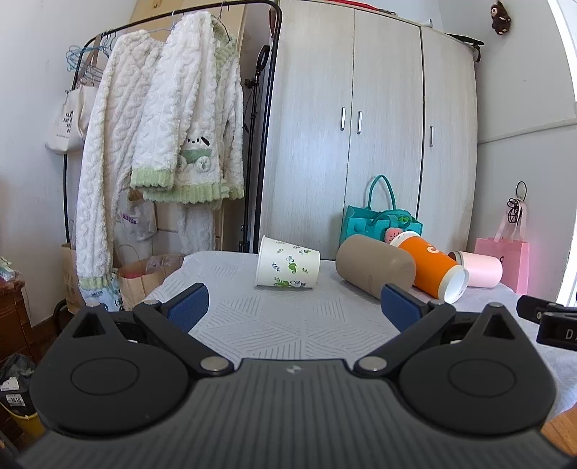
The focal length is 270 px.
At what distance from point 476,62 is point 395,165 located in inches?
33.02

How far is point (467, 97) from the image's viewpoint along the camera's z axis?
1035 mm

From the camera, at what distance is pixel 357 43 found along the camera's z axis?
3.194ft

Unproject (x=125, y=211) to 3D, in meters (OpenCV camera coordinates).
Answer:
(-0.767, -0.045, 1.077)

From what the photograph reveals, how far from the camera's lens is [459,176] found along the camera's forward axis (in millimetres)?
1099

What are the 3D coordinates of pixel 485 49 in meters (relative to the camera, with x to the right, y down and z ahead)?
(1.014, -0.895, 0.898)

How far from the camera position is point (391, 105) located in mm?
1030

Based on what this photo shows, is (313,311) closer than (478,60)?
Yes

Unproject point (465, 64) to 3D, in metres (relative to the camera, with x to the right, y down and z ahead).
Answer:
(0.904, -0.818, 1.000)

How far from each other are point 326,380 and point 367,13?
139.4 cm

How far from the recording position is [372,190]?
105.0cm

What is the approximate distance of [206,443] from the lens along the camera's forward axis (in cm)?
3.4

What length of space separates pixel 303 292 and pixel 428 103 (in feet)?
3.674

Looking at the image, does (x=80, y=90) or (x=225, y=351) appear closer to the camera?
(x=225, y=351)

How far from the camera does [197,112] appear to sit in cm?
69.5

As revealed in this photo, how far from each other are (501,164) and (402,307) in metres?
1.260

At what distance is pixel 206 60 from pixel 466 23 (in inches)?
60.10

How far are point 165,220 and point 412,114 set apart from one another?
4.070 feet

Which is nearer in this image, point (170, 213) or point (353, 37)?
point (353, 37)

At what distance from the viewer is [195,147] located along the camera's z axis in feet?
2.327

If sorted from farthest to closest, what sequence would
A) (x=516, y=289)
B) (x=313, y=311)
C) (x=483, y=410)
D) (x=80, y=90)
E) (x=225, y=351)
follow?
(x=80, y=90) → (x=516, y=289) → (x=313, y=311) → (x=225, y=351) → (x=483, y=410)

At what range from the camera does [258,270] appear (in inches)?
12.95

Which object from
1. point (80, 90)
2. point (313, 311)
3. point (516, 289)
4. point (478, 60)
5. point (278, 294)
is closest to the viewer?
point (313, 311)
